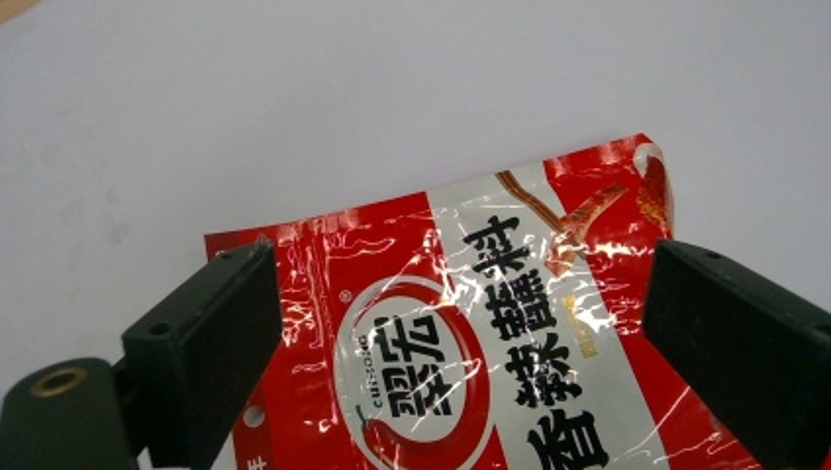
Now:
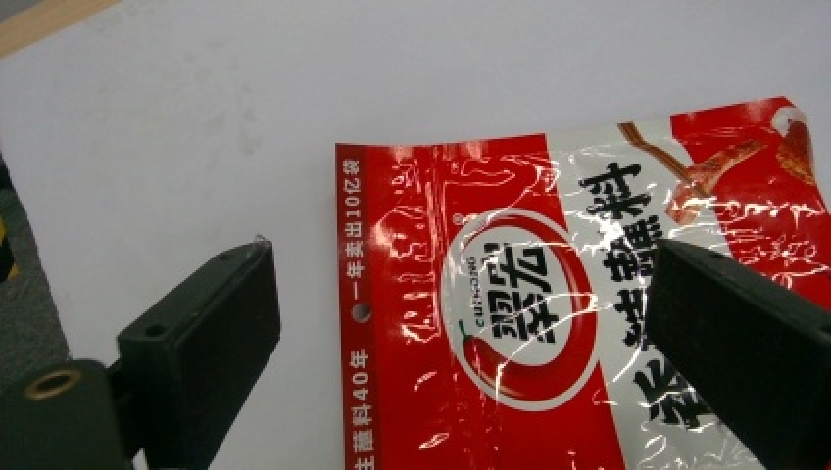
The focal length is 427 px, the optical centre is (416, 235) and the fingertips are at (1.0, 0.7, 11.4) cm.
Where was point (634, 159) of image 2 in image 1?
[512, 211]
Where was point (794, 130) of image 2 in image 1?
[651, 169]
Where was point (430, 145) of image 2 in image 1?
[308, 219]
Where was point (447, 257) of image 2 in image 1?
[338, 340]
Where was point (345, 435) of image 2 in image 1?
out of view
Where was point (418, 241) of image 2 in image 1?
[306, 327]
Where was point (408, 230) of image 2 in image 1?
[295, 316]
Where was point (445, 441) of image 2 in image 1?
out of view
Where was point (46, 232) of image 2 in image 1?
out of view
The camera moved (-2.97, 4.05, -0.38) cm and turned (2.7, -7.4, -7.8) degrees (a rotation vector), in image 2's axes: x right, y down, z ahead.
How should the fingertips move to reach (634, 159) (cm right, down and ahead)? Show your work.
Match in image 1: (512, 211)
Lens distortion: small
With the camera's turn undone = (512, 211) rotated by (-2.7, 7.4, 7.8) degrees = (573, 248)
Shift in y = 248 − 159 = 89 px
Pixels from centre = 248 − 235 = 13 px
Depth = (focal length × move down − pixels from centre × move ahead) ÷ shift = (427 × 4.05 − 13 × (-0.38)) ÷ 89 = (1729.35 − (-4.94)) ÷ 89 = 1734.29 ÷ 89 = 19.5 cm
Right of the camera = (x − centre x) × depth ÷ focal length = (634 − 416) × 19.5 ÷ 427 = 10.0 cm
Down from the camera = (y − centre y) × depth ÷ focal length = (159 − 235) × 19.5 ÷ 427 = -3.5 cm
From the fingertips = (right, down, depth) − fingertips = (10.0, -3.5, 19.5) − (1.0, 0.7, 11.4) = (9.0, -4.2, 8.1) cm
Would the fingertips close on that exact spot? no
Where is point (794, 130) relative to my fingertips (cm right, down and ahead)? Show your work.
Match in image 1: (651, 169)
Lens distortion: small
With the camera's turn undone = (651, 169) rotated by (-2.7, 7.4, 7.8) degrees = (734, 224)
Shift in y = 224 − 130 = 94 px
Pixels from centre = 224 − 235 = -11 px
Depth = (focal length × move down − pixels from centre × move ahead) ÷ shift = (427 × 4.05 − (-11) × (-0.38)) ÷ 94 = (1729.35 − 4.18) ÷ 94 = 1725.17 ÷ 94 = 18.4 cm
Right of the camera ≈ 16.5 cm
Down from the camera ≈ -4.6 cm
From the fingertips = (right, down, depth) − fingertips = (16.5, -4.6, 18.4) − (1.0, 0.7, 11.4) = (15.5, -5.3, 7.0) cm
Would the fingertips close on that exact spot? no
